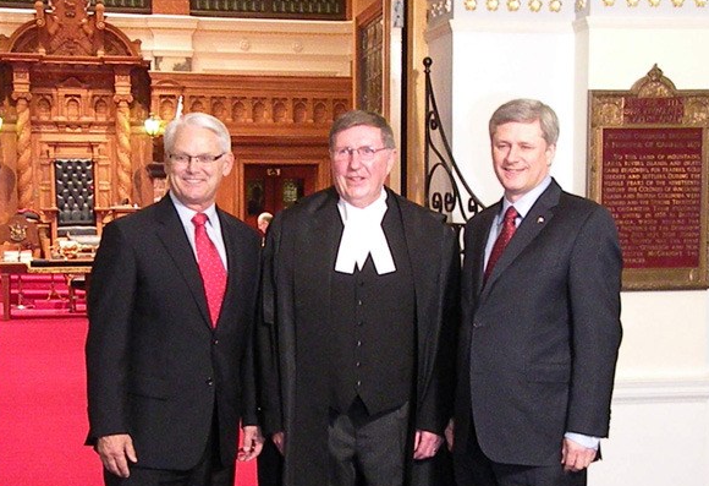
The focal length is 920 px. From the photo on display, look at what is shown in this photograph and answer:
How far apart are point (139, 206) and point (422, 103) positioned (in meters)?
10.9

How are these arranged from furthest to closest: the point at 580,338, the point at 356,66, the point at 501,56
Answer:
the point at 356,66, the point at 501,56, the point at 580,338

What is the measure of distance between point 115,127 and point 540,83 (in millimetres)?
11693

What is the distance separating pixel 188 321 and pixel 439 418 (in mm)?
995

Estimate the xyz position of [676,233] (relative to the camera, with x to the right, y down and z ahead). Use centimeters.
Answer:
(168, -5, 479)

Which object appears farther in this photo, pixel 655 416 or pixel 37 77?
pixel 37 77

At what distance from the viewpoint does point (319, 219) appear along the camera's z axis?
342 cm

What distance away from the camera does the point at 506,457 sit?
3.17m

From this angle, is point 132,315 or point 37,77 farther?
point 37,77

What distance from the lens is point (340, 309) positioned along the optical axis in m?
3.32

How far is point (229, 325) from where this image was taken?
3.18 meters

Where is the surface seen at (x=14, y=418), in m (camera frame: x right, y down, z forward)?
(-2.60, 1.33, 7.03)

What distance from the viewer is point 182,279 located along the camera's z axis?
122 inches

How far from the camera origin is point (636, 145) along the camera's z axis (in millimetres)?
4710

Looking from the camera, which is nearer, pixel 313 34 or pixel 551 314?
pixel 551 314

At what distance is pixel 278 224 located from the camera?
343 centimetres

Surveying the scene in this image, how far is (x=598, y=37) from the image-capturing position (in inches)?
186

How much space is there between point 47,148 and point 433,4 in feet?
38.1

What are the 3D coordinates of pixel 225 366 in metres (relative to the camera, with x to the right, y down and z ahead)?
(-0.45, 0.43, 3.19)

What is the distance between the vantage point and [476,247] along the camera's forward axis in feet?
10.9

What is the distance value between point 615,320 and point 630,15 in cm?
225

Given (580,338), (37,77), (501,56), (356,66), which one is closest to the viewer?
(580,338)

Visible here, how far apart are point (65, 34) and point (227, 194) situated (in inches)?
145
